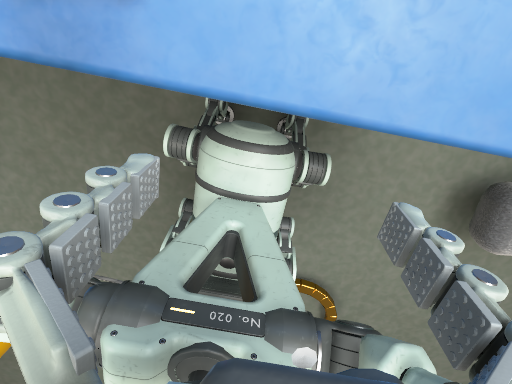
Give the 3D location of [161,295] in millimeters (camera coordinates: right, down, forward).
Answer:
(-137, 150, 424)

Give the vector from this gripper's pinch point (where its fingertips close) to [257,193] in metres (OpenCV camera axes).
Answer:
(-0.005, 0.001, 0.573)

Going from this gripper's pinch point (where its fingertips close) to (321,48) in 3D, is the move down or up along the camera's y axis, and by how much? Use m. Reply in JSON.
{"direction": "up", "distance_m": 0.183}

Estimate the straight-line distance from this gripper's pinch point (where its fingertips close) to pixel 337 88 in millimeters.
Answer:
294

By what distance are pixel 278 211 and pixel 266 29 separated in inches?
19.47

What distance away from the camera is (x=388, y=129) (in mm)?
413

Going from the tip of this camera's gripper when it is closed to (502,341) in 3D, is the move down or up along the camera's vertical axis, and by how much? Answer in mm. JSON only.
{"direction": "down", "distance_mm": 39}

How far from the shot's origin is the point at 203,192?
0.76 meters

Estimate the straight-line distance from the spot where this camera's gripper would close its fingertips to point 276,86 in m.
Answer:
0.28

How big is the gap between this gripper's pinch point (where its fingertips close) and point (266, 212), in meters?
0.61

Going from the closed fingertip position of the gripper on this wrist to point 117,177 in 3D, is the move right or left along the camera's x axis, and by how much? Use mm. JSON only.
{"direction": "left", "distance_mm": 63}

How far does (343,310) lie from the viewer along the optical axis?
174.8 centimetres

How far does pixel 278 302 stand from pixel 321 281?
1.28 m

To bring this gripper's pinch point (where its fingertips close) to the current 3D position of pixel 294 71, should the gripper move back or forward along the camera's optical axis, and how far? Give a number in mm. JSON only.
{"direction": "forward", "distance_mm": 232}

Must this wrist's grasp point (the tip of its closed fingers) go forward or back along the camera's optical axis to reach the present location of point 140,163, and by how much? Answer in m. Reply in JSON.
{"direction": "back", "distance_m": 0.020}

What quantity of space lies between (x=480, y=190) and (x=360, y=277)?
2.357 ft

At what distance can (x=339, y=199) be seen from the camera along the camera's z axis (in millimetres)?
1414

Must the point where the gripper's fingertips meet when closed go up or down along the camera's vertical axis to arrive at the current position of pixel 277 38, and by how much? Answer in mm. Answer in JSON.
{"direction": "up", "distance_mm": 195}

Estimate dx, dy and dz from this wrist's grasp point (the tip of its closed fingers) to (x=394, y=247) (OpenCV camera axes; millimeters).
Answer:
(56, 23, -11)

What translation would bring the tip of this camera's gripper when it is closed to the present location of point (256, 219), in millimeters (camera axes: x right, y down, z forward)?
(-8, 59, 512)
